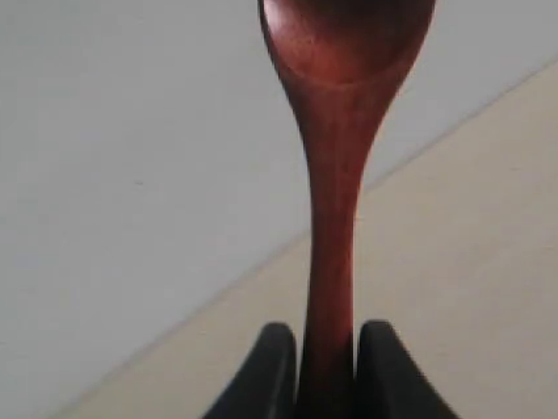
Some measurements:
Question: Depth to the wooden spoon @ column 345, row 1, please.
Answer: Around 0.107 m.

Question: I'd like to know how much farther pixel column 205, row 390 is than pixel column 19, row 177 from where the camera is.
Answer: Around 0.078 m.

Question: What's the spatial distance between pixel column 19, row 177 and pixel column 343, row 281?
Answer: Around 0.336 m.

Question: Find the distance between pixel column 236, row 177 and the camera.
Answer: Around 0.455 m.

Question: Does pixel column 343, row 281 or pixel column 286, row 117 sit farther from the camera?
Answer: Pixel column 286, row 117.

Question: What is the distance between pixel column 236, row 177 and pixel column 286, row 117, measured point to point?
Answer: Around 0.055 m.

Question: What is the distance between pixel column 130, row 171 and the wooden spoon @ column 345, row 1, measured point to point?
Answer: Around 0.332 m.

